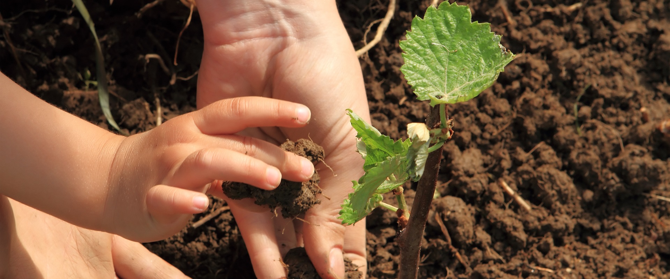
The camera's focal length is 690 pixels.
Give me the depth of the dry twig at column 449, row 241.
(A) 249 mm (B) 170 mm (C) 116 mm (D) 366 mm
D
